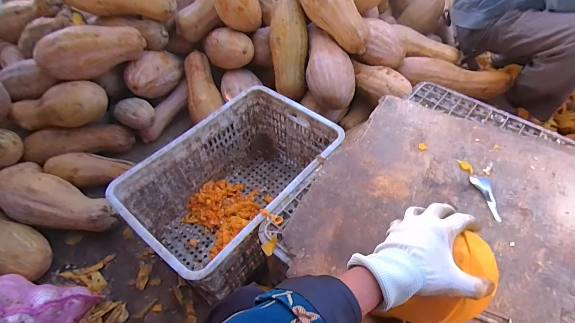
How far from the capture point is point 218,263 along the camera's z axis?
60.7cm

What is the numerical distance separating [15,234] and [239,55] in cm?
80.2

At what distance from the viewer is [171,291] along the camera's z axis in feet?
2.750

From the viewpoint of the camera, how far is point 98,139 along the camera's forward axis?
1.093m

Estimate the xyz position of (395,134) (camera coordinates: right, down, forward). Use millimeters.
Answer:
(273, -67, 765)

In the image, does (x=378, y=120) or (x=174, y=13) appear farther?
(x=174, y=13)

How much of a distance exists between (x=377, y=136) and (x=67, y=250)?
931 millimetres

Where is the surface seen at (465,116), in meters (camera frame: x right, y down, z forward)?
(0.484, -0.122, 0.820)

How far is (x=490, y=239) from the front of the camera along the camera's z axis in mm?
586

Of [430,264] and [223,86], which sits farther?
[223,86]

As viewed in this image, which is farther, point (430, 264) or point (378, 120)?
point (378, 120)

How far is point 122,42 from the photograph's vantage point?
38.75 inches

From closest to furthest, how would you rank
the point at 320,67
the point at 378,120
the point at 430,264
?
the point at 430,264 → the point at 378,120 → the point at 320,67

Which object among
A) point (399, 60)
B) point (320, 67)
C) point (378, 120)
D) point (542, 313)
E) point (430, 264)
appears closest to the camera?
point (430, 264)

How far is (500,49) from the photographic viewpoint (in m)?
1.015

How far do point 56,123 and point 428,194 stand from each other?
3.545 ft

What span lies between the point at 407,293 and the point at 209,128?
695 millimetres

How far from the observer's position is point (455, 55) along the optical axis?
1.118 metres

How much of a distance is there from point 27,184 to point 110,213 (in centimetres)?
22.5

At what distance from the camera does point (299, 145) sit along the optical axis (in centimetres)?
98.2

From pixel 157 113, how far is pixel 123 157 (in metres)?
0.197

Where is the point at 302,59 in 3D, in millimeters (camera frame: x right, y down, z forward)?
(52, -349, 1060)

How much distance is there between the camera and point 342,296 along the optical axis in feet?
0.951
